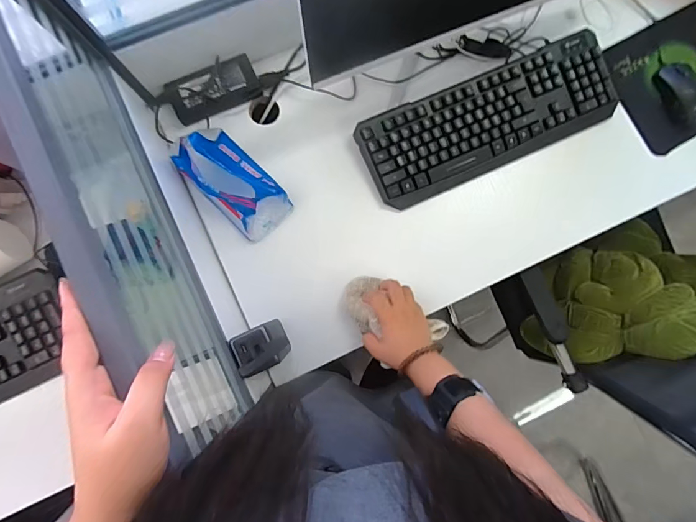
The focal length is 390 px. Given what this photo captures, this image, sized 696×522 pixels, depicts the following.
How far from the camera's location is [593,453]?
1.443 m

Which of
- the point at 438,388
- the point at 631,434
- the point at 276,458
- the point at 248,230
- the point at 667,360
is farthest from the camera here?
the point at 631,434

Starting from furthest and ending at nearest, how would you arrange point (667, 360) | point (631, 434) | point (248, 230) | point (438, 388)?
point (631, 434) > point (667, 360) > point (248, 230) > point (438, 388)

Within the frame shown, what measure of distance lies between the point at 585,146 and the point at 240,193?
567mm

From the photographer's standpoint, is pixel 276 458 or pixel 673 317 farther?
pixel 673 317

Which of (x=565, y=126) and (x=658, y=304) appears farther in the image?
(x=658, y=304)

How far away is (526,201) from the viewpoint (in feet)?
2.089

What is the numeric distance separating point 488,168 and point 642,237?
1.762 ft

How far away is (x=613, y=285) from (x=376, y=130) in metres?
0.611

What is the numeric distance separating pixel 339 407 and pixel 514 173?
47.1 cm

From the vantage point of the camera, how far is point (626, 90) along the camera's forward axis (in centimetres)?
67.2

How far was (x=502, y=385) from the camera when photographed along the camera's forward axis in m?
1.420

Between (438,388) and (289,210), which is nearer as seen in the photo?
(438,388)

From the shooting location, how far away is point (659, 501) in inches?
60.18

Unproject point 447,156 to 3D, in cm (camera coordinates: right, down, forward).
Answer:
(15.9, -16.8, 62.0)

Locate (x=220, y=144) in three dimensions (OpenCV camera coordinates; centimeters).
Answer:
(-19.8, -18.2, 61.3)

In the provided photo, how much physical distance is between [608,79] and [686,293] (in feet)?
1.486

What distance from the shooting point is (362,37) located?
88.4 cm

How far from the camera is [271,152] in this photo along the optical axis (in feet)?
2.089

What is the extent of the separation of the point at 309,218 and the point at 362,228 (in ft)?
0.286

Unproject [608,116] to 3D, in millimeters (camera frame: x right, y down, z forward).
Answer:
(444, -246, 652)

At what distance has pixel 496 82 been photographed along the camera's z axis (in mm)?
624

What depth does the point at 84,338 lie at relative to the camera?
0.266 m
